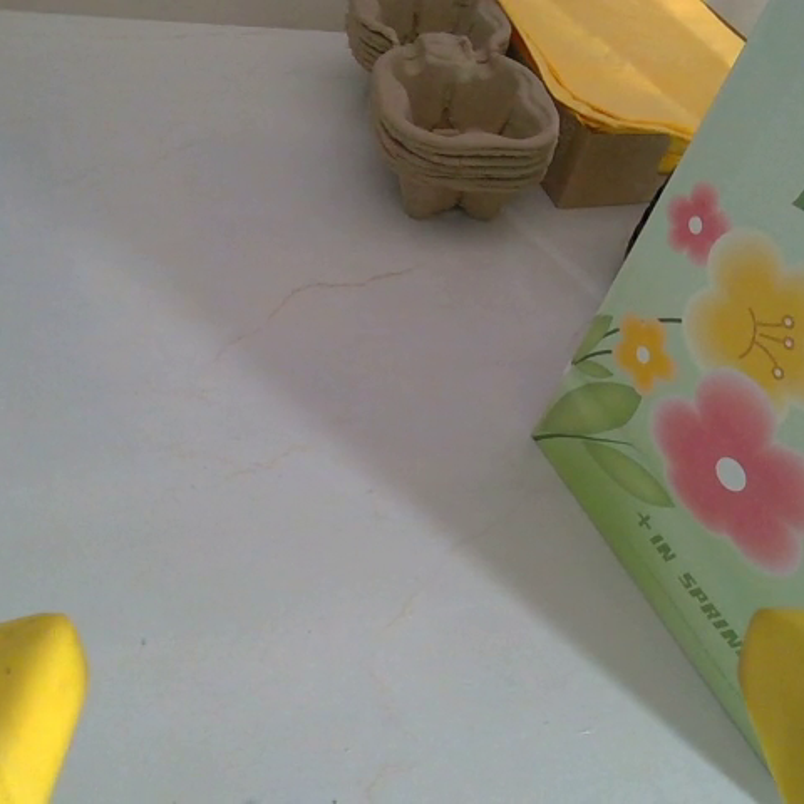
Q: how far do the fingers have to go forward to get to the flowered paper bag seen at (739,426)
A: Approximately 11.7 cm.
Q: side-to-side offset of the flowered paper bag from fingertips
A: Right 10.7 cm.
